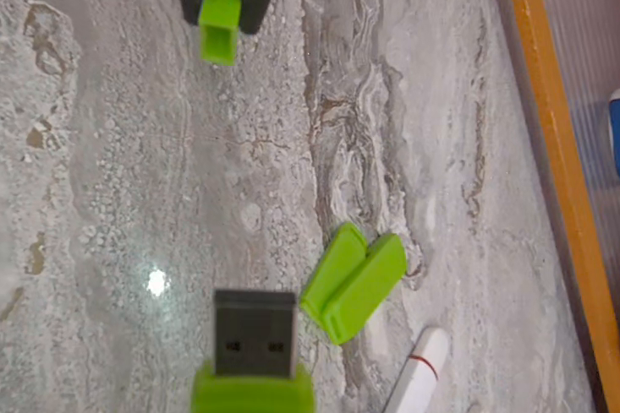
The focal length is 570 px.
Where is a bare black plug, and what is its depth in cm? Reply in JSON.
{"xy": [254, 333], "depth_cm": 8.6}
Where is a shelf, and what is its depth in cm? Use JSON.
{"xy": [540, 82], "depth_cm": 32.7}
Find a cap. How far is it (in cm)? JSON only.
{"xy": [219, 38], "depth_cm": 12.8}
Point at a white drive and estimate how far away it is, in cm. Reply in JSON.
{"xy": [415, 388], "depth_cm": 26.2}
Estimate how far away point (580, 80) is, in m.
0.396
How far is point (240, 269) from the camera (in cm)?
21.7
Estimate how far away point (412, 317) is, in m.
0.277
